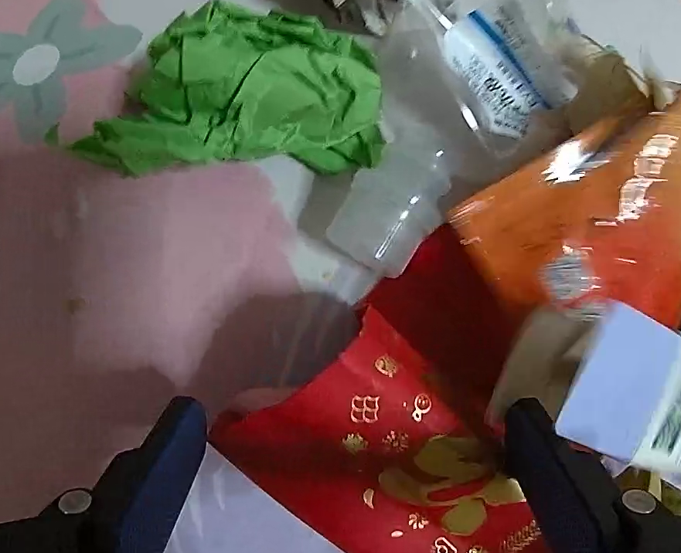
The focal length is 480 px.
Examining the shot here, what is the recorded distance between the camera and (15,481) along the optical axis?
11.9 cm

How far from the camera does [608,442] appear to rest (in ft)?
0.30

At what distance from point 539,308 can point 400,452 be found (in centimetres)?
5.0

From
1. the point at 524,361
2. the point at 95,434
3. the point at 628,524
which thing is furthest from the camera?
the point at 95,434

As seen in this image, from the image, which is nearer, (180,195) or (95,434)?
(95,434)

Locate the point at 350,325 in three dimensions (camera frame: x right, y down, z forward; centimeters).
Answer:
(0.3, 1.6, 15.4)

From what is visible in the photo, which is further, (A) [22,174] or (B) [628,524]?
(A) [22,174]

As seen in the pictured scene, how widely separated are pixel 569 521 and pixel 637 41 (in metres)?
0.29

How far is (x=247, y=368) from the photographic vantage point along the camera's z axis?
0.474ft

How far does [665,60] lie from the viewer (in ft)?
0.77

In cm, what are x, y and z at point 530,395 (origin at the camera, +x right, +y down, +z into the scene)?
(4.4, 2.8, 10.4)

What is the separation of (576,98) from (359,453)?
0.14 metres

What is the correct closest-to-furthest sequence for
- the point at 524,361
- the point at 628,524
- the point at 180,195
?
the point at 628,524 < the point at 524,361 < the point at 180,195

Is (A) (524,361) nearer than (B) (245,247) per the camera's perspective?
Yes

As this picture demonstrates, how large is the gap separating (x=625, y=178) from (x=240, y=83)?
4.34 inches

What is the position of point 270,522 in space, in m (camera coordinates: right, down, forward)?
(-0.022, 0.076, 0.134)

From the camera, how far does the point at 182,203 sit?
0.15m

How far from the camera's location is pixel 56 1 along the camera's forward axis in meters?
0.16

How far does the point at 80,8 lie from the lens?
0.16 metres

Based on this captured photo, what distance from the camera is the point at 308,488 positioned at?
108mm

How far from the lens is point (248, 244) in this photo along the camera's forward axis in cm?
15.3

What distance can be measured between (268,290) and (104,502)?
9.0 centimetres

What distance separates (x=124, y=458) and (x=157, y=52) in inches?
4.17
